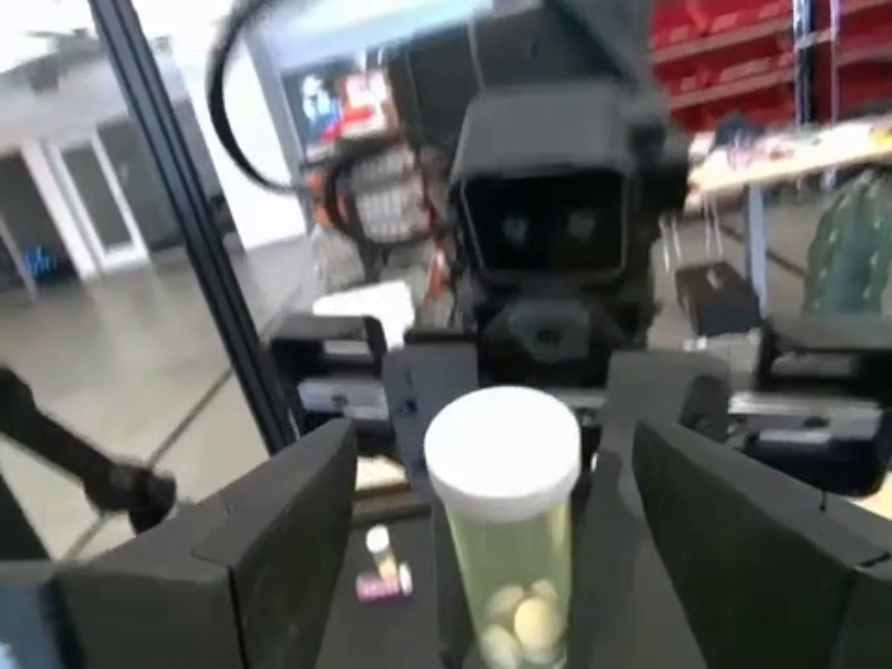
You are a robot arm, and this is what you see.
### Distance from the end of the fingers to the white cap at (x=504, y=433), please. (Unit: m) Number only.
0.004

